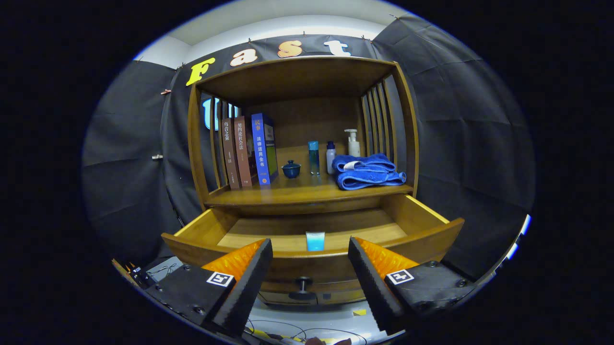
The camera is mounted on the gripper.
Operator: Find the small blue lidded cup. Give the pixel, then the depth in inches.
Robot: [291, 169], 22.5 inches
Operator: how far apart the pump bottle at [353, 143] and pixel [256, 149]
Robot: 14.1 inches
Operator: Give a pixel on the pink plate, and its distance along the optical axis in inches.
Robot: No pink plate in view
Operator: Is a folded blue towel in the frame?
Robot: Yes
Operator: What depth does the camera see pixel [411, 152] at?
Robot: 12.6 inches
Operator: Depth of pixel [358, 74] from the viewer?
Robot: 13.8 inches
